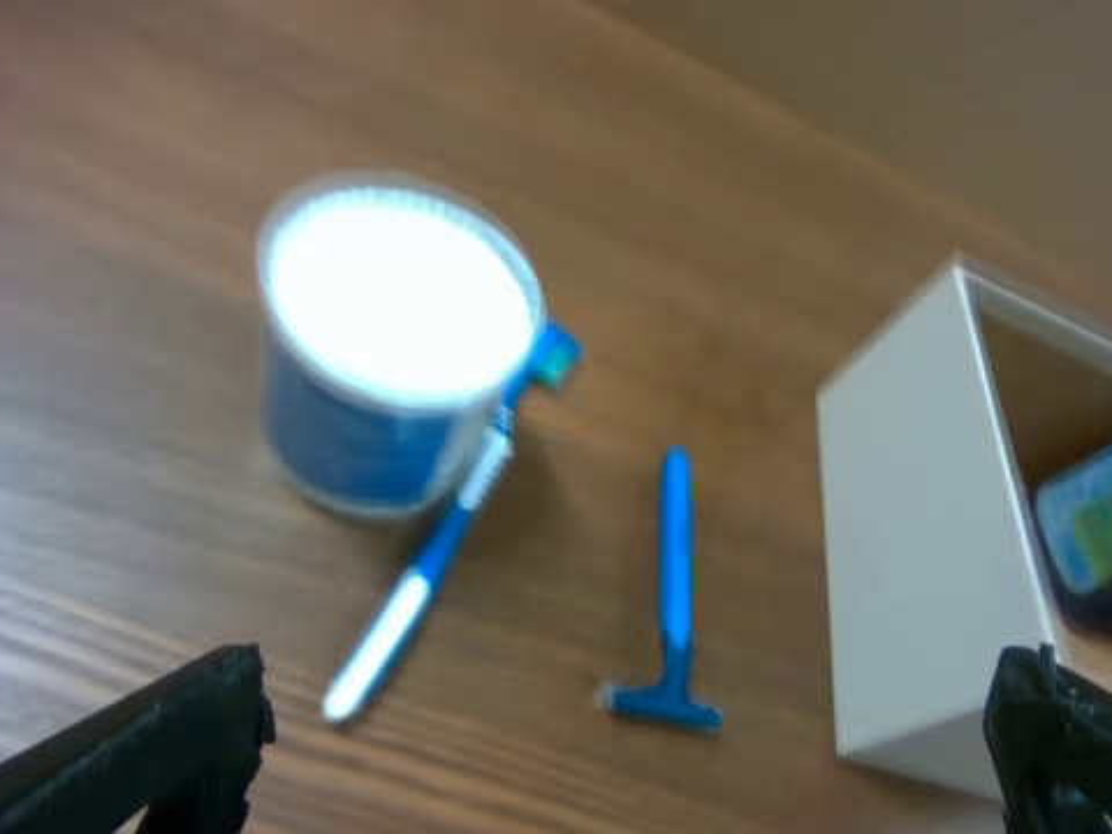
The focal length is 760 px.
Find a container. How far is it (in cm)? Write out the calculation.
Position in the image: (401, 293)
Edge pixels: (266, 349), (534, 337)
Size in pixels = √((534 − 266)² + (349 − 337)²) = 268 px
Real size ≈ 7.5 cm
Distance = focal length × real size / size in pixels = 760 × 7.5 / 268 = 21.3 cm
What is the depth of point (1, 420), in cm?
22.7
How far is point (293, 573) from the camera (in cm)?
23.9
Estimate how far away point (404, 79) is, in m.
0.402
